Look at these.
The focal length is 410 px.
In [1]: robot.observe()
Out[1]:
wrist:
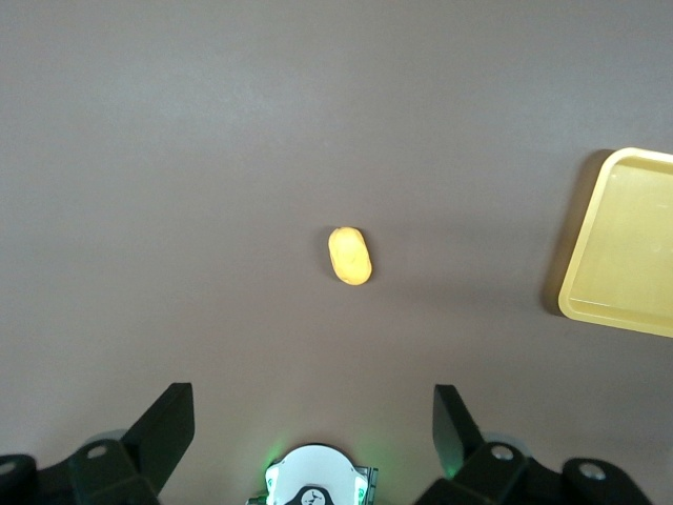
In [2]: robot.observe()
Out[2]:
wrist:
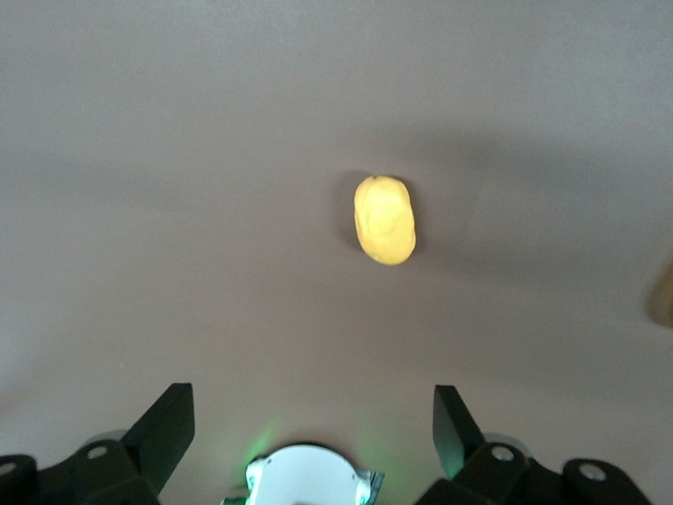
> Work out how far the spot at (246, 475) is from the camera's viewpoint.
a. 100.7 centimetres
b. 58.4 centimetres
b
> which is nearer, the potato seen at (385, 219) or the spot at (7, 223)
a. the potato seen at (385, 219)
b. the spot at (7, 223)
a
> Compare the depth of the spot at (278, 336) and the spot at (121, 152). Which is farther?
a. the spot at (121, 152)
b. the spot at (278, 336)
b
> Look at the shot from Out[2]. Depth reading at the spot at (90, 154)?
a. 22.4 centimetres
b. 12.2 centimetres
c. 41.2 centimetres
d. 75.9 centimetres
c
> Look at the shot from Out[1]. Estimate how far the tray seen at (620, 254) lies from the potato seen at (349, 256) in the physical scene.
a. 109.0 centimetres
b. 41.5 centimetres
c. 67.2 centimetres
b
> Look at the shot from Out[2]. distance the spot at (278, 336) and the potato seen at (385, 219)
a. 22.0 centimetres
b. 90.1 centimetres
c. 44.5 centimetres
a
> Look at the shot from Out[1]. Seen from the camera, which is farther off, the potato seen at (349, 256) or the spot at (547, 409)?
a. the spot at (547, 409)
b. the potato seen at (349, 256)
a
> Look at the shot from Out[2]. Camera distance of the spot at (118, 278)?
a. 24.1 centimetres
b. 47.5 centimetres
b
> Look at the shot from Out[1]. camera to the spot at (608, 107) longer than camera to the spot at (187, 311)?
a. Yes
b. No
b
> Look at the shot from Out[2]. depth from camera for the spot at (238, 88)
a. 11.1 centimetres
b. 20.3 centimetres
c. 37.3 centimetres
c
